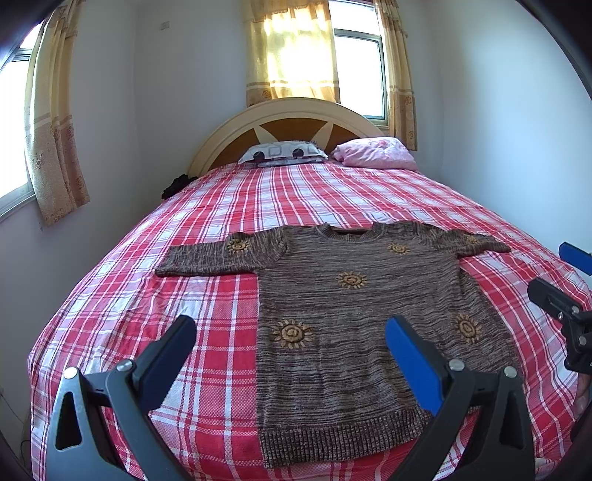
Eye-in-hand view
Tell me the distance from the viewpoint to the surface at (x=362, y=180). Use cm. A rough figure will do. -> 105 centimetres
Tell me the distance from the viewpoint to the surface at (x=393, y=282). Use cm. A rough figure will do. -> 38 centimetres
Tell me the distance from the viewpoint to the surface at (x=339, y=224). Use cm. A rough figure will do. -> 61 centimetres
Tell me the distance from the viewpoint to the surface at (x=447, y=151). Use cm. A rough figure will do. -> 177 centimetres
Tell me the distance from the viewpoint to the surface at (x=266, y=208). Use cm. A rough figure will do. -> 76 centimetres
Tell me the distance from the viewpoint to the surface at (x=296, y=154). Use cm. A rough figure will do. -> 152 centimetres
